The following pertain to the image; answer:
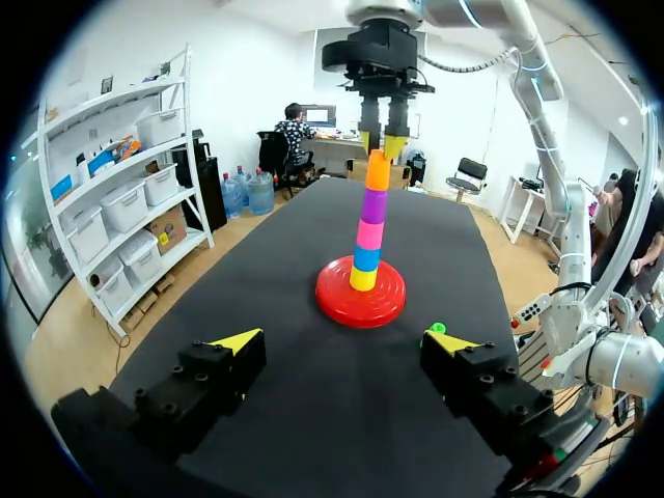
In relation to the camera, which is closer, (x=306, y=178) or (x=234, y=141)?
(x=234, y=141)

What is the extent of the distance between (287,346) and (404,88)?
0.385 metres

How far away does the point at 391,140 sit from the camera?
9.13 inches

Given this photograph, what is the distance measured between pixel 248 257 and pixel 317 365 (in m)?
0.307

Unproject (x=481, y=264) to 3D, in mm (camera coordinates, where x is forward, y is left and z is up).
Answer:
(525, -392, -30)

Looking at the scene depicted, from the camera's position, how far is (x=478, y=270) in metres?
0.503

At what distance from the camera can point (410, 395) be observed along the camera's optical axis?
0.834ft

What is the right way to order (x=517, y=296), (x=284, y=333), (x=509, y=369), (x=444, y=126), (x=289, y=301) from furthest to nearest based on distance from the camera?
(x=444, y=126) > (x=517, y=296) > (x=289, y=301) > (x=284, y=333) > (x=509, y=369)

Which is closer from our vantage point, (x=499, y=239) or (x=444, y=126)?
(x=499, y=239)

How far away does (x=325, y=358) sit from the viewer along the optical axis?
30.2 cm

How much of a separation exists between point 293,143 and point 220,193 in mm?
876

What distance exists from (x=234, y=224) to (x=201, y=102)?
128.5cm

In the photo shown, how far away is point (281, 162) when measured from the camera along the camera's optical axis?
6.651 ft

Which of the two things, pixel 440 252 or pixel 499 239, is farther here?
pixel 499 239

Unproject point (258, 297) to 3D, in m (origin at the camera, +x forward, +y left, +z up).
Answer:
(0.388, 0.158, -0.083)

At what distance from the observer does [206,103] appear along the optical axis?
1400 millimetres

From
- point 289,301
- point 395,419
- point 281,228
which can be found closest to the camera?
point 395,419

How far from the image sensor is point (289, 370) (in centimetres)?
27.9

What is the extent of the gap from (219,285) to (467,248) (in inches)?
26.21

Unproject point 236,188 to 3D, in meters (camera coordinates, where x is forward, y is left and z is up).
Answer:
(1.881, 1.032, 0.633)

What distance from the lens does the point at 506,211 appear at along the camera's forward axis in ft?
7.238

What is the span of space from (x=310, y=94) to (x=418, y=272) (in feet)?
11.089

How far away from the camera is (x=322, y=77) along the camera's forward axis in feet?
8.110
